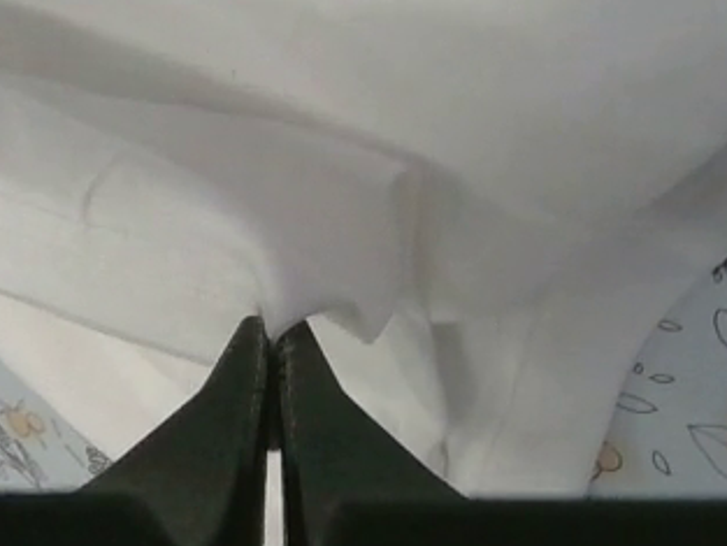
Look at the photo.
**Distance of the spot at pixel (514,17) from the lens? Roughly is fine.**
approx. 17 cm

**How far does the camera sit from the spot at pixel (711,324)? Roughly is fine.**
approx. 19 cm

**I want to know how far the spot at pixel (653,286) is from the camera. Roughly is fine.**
approx. 19 cm

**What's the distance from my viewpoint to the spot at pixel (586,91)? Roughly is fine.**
approx. 17 cm

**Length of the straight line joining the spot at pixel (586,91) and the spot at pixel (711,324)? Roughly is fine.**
approx. 5 cm

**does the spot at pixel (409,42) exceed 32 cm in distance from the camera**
nope

